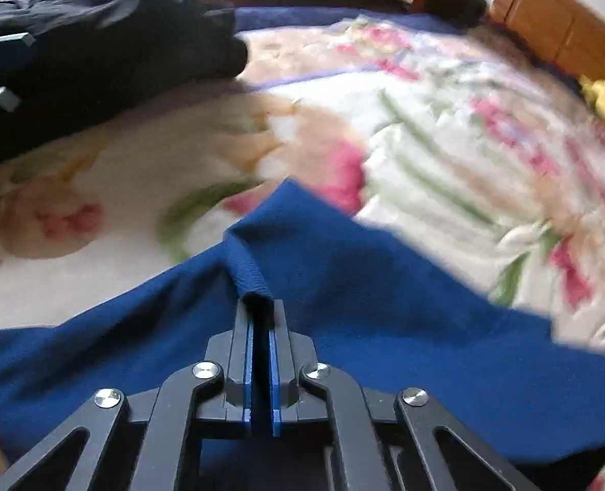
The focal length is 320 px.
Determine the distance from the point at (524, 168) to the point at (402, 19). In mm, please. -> 611 millimeters or so.
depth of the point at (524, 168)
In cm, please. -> About 37.7 centimeters from the camera.
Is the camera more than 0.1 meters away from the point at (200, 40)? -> Yes.
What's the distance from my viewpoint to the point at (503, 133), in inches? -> 16.7 inches.
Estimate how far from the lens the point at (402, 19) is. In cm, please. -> Maybe 69.8 centimeters.
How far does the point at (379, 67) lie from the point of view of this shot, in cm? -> Looks like 43.1 centimeters.
